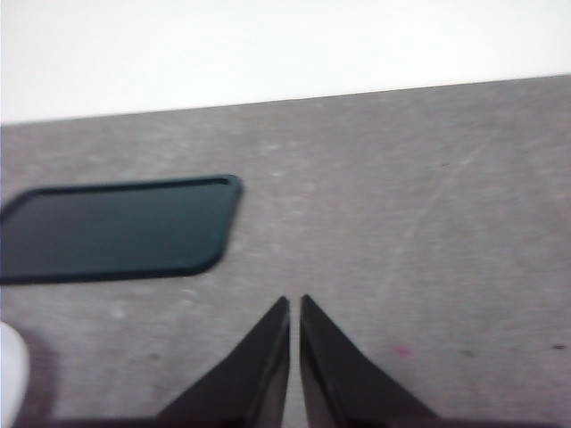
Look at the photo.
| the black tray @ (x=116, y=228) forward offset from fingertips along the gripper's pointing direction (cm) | 26.2 |
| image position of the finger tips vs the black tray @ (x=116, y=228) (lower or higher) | lower |
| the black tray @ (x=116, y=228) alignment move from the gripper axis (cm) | 17.4 left, then 8.7 down |
